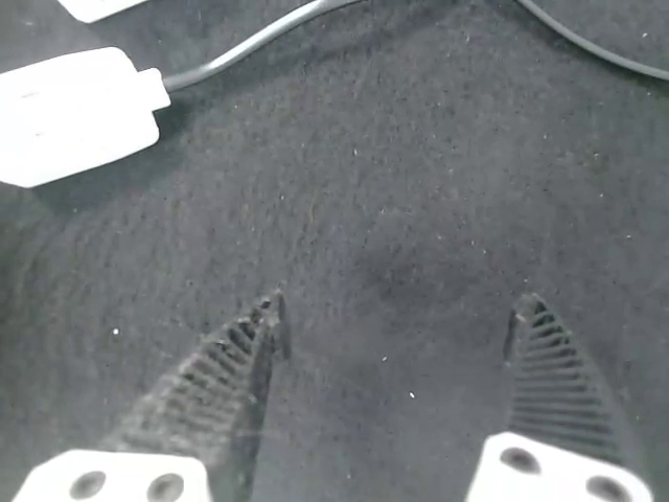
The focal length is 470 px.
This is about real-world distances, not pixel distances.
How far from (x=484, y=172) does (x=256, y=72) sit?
0.09 meters

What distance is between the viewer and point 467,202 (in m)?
0.17

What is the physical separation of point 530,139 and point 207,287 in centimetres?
12.3

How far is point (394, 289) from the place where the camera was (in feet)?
0.54

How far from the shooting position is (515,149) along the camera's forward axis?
165mm

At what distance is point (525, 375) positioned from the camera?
98mm

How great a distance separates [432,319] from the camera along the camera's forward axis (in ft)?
0.54

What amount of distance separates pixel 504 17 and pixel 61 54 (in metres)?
0.15

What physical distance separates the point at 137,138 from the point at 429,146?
0.314ft

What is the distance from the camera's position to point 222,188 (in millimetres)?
162

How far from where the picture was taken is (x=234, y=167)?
162 mm

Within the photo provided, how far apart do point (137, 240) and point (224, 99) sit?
0.06m

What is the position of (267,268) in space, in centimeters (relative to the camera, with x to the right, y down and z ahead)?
(-2.1, 0.8, 16.3)

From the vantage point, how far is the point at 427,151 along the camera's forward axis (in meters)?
0.16

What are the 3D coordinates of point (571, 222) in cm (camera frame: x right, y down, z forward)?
(8.5, -0.8, 16.6)

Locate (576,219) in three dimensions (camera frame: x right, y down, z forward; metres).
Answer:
(0.086, -0.009, 0.166)

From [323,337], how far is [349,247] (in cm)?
3.2

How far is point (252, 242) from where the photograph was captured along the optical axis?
16.3cm
